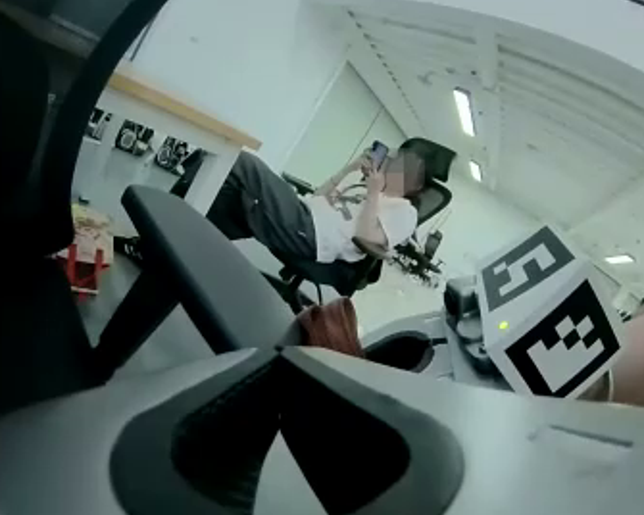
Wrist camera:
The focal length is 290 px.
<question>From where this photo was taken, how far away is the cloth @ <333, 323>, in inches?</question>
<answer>8.5in.</answer>
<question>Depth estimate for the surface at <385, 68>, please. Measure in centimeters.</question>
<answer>400.2cm.</answer>
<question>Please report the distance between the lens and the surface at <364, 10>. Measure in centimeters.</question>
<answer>267.4cm.</answer>
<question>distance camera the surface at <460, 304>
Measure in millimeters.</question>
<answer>190mm.</answer>
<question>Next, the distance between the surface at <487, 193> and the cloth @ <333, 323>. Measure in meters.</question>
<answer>6.870m.</answer>
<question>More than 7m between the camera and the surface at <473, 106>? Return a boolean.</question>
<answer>False</answer>
